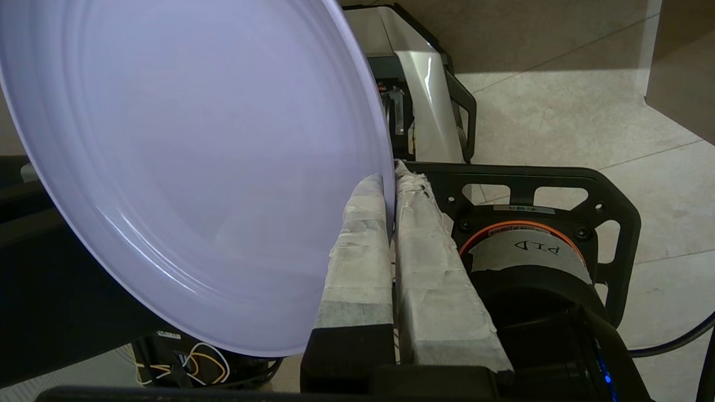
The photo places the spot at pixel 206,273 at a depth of 0.226 meters.
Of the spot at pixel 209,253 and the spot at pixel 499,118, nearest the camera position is the spot at pixel 209,253.
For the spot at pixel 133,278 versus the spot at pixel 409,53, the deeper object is the spot at pixel 409,53.
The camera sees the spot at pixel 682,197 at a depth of 0.878 meters.
